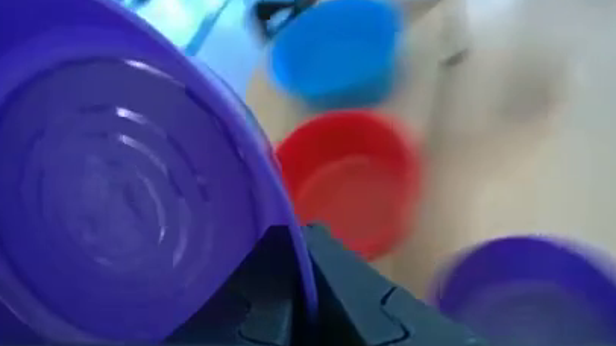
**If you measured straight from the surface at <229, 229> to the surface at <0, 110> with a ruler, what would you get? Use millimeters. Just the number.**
71

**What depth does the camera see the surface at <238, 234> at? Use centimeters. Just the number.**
13

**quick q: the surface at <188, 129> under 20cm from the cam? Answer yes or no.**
Yes.

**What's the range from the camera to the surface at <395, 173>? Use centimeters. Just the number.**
40

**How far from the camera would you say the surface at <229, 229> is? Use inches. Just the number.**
5

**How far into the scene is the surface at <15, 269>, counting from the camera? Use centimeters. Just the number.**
14

